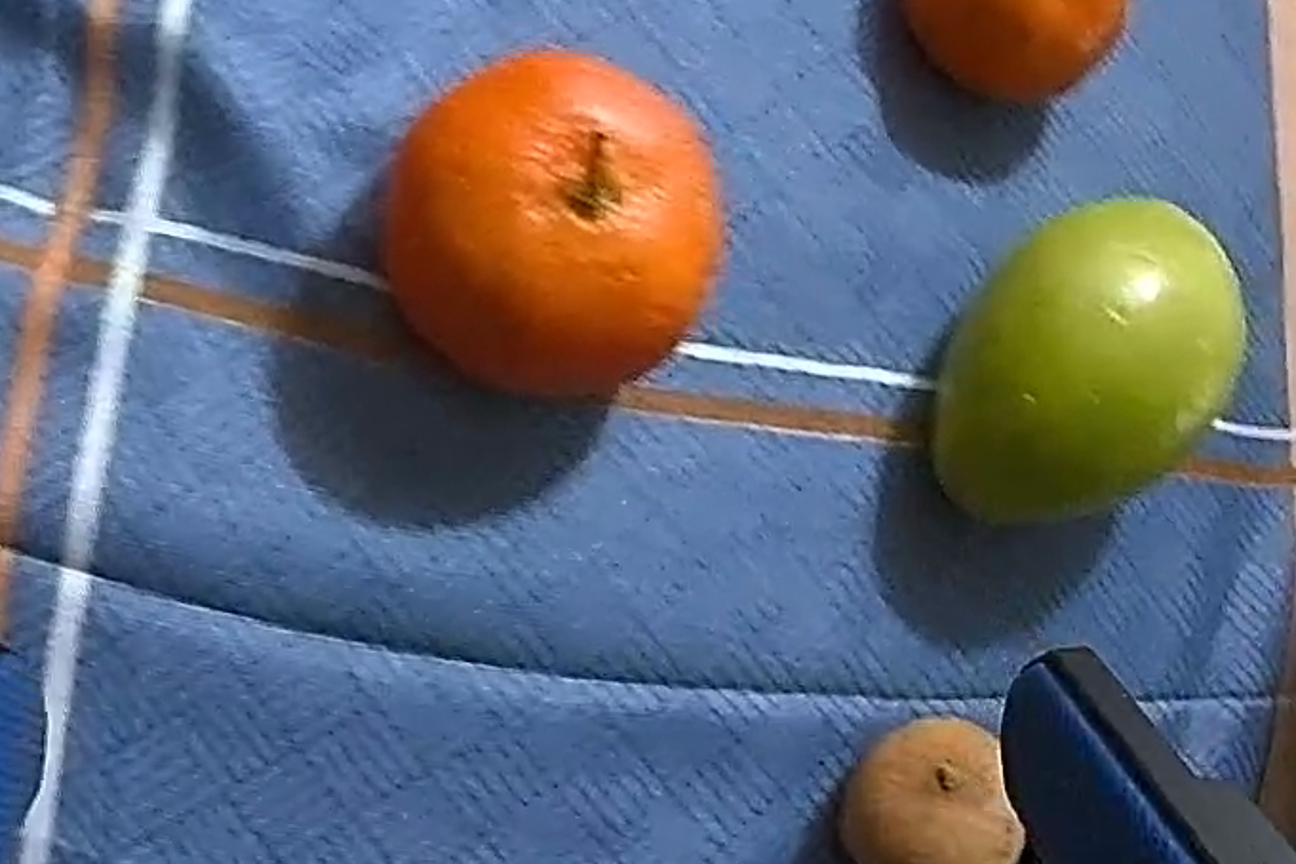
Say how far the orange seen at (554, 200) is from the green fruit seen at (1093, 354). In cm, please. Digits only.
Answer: 7.2
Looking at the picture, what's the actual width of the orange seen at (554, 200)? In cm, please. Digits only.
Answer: 3.7
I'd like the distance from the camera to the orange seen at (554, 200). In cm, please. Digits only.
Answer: 12.2
